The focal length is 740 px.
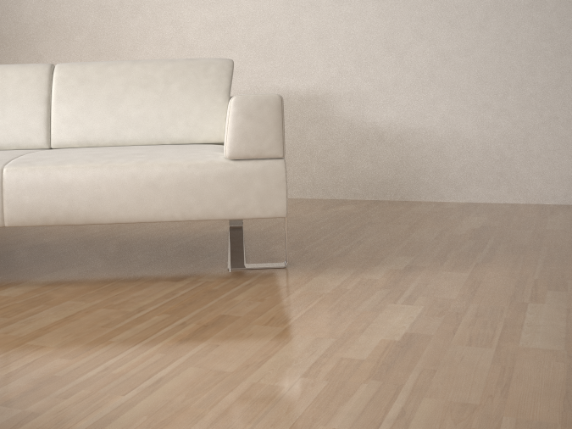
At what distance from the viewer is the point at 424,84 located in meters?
3.87

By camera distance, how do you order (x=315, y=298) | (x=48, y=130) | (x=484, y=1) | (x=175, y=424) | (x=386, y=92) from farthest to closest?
(x=386, y=92), (x=484, y=1), (x=48, y=130), (x=315, y=298), (x=175, y=424)

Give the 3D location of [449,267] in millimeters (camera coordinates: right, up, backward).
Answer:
(524, -164, -2477)

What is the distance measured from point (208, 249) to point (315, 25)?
5.67ft

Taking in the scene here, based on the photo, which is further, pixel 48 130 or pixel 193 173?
pixel 48 130

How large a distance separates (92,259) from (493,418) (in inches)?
68.0

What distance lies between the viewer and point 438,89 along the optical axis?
3.85m

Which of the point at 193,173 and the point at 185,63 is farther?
the point at 185,63

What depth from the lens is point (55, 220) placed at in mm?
2305

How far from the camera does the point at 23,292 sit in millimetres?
2271

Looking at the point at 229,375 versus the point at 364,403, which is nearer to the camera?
the point at 364,403

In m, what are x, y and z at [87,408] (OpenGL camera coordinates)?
(-0.37, -0.35, -1.43)

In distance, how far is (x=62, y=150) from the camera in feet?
8.64

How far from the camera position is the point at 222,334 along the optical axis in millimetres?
1842

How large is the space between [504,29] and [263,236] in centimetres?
168

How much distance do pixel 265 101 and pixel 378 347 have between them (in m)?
0.89

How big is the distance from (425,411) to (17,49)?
421 cm

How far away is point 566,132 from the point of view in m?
3.67

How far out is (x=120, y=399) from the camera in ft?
4.81

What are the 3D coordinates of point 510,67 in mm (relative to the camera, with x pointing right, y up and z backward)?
(1124, 734, -3710)

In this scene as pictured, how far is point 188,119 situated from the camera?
289 centimetres

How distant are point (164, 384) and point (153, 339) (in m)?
0.29

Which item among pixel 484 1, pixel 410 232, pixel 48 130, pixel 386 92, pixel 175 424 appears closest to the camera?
pixel 175 424
